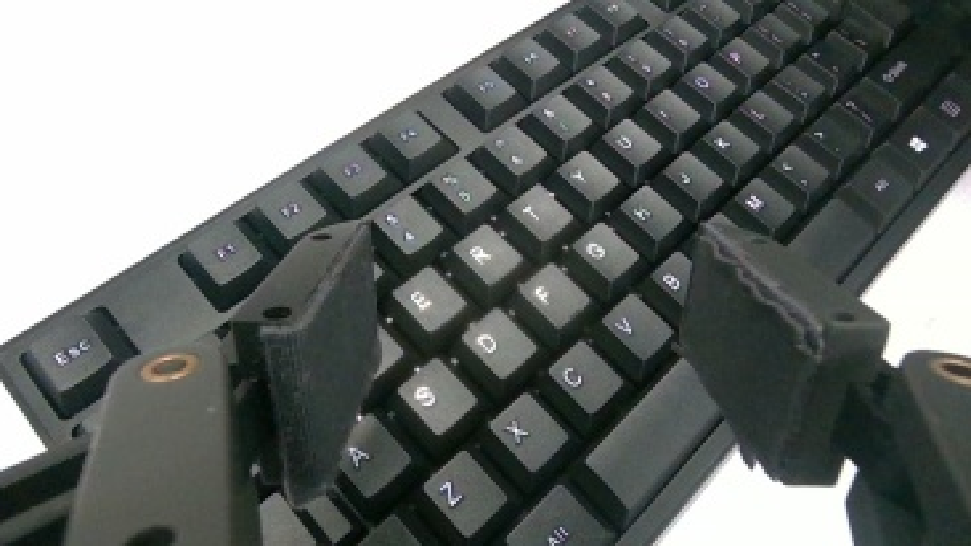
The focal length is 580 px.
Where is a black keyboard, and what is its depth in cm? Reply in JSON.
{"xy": [789, 117], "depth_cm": 17.3}
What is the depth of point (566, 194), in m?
0.155
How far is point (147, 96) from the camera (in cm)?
18.1
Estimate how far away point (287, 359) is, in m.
0.075
